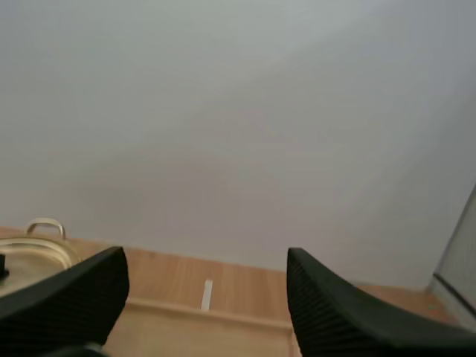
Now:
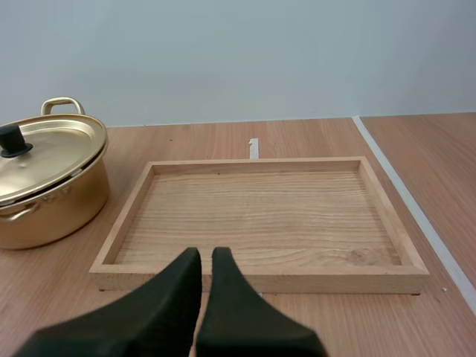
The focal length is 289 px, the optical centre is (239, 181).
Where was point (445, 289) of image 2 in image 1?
out of view
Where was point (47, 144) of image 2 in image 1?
[23, 273]
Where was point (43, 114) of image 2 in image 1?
[26, 232]
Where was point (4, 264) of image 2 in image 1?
out of view
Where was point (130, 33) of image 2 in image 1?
[126, 174]
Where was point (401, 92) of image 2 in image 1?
[336, 261]
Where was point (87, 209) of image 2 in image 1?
hidden
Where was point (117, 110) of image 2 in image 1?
[92, 227]
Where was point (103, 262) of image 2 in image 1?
out of view
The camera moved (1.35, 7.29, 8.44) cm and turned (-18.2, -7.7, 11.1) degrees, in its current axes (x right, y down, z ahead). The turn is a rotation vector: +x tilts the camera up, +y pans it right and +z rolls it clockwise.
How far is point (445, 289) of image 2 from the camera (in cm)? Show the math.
In image 1: out of view, so can't triangulate
Depth ≈ 21.9 cm
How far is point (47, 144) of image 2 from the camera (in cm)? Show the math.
In image 1: (23, 273)
Lens distortion: small
Without the rotation = (23, 273) rotated by (18.2, 7.7, -11.1) degrees = (99, 206)
Shift in y = 206 - 144 = 62 px
Pixels from centre = 206 - 181 = 25 px
Depth = (focal length × move down - pixels from centre × move ahead) / shift = (289 × 7.29 - 25 × 8.44) / 62 = (2106.81 - 211) / 62 = 1895.81 / 62 = 30.6 cm
